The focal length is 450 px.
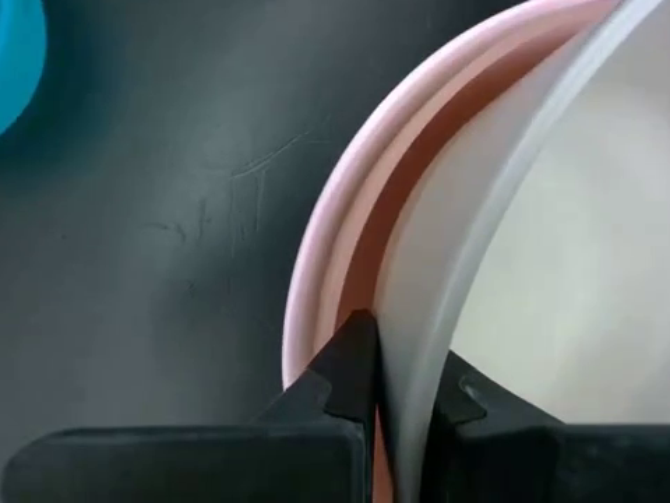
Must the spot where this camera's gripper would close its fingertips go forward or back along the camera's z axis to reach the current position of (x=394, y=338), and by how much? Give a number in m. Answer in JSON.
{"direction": "back", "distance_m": 0.023}

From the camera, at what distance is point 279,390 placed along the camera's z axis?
0.652 ft

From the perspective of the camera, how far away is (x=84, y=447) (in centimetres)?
3.5

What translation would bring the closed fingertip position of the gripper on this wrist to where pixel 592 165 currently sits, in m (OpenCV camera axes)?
(0.064, -0.045, 0.021)

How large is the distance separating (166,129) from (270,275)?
0.245 feet

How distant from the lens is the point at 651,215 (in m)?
0.140

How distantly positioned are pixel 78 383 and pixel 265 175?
0.119m

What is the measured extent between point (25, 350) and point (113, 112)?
4.15 inches

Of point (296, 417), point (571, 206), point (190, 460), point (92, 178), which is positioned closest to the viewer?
point (190, 460)

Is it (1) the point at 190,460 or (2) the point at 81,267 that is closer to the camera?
(1) the point at 190,460

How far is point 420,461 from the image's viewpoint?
6.9 centimetres

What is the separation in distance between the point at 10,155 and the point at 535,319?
20.6 centimetres

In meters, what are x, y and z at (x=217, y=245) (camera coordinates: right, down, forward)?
(-0.050, -0.003, 0.193)

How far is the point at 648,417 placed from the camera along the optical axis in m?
0.146

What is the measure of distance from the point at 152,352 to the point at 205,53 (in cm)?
12.8

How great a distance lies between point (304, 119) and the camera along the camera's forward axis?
0.194 meters

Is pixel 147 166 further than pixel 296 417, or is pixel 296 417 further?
pixel 147 166

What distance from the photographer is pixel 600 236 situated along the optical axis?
141mm

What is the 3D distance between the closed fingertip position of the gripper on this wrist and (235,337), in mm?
102

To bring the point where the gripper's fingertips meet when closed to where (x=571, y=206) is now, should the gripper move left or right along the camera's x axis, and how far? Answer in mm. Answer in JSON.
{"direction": "right", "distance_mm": 61}

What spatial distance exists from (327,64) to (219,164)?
62 mm

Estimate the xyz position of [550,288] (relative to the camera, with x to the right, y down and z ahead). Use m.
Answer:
(0.068, 0.012, 0.142)

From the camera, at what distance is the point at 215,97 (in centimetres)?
18.9

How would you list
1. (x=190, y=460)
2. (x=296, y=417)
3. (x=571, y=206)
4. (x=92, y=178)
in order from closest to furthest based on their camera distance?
(x=190, y=460) → (x=296, y=417) → (x=571, y=206) → (x=92, y=178)

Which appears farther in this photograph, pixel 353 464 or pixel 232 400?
pixel 232 400

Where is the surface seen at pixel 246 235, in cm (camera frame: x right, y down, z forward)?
(-3.8, -0.7, 19.3)

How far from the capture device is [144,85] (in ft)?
0.608
